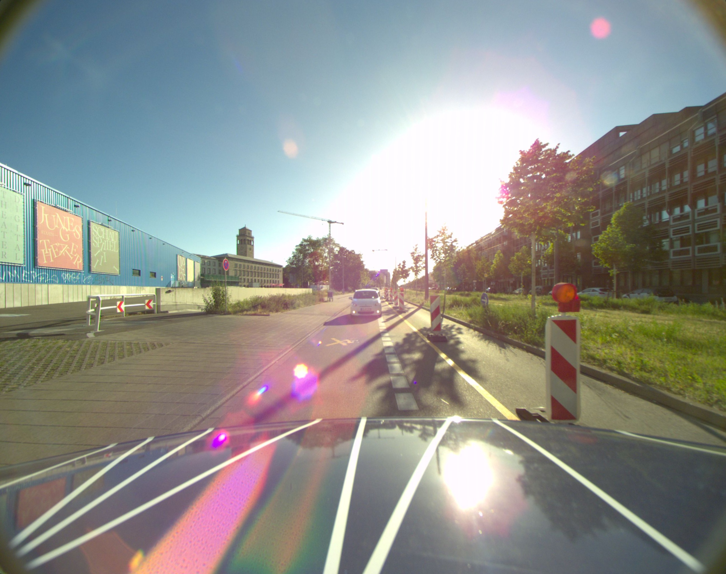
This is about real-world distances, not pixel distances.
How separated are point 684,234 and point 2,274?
58830 mm

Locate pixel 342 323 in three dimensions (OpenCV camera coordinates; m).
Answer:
(-1.07, 1.60, 12.33)

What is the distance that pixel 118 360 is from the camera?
18.3ft

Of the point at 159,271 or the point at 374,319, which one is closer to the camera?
the point at 374,319

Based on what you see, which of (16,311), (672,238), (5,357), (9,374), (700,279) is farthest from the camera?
(672,238)

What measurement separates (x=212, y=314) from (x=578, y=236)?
5607 centimetres

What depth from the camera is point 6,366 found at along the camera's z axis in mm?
4936

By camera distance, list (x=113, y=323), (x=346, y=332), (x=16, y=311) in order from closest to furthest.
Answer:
(x=346, y=332) < (x=113, y=323) < (x=16, y=311)

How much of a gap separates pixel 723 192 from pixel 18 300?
61.6 metres

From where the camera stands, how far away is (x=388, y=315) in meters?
14.9

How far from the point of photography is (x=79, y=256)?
2001 cm

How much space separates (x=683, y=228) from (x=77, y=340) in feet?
165

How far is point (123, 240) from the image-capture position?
26.3 m

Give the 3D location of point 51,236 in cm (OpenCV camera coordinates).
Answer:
(-2145, -364, 1746)

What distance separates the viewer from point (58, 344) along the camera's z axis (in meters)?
6.73

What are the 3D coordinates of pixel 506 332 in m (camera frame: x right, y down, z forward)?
(4.43, 1.32, 7.97)

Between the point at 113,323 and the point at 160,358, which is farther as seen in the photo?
the point at 113,323

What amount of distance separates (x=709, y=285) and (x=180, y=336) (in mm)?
47618

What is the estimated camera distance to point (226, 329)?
9388 millimetres

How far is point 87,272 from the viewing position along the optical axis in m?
21.0

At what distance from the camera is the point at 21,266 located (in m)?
15.4

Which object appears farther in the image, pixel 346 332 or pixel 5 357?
pixel 346 332

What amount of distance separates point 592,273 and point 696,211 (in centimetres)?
1613
